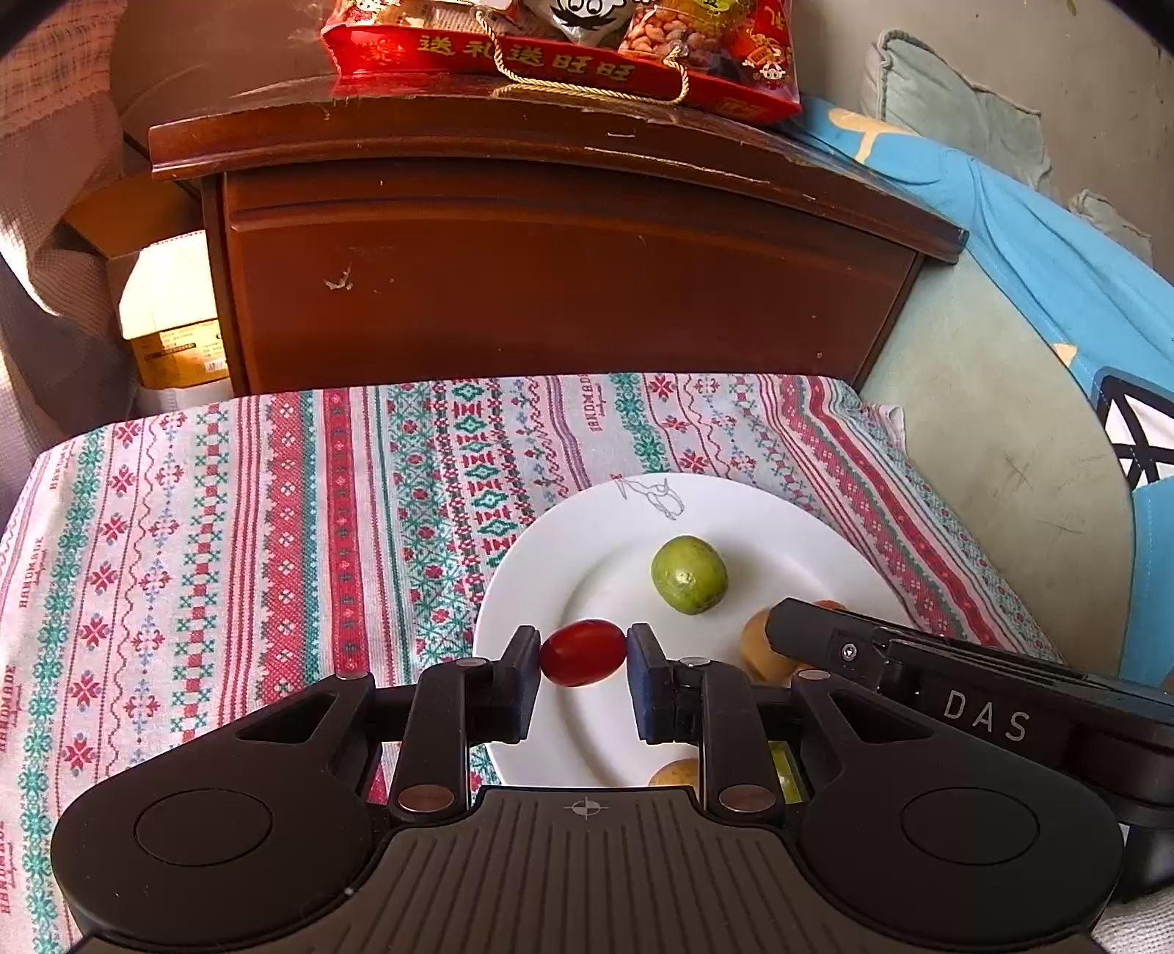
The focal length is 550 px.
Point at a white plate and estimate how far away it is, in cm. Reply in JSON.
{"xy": [585, 558], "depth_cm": 23.2}
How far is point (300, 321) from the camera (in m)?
0.25
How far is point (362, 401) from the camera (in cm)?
25.8
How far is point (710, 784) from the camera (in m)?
0.06
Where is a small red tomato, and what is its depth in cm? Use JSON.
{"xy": [585, 650], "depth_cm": 14.0}
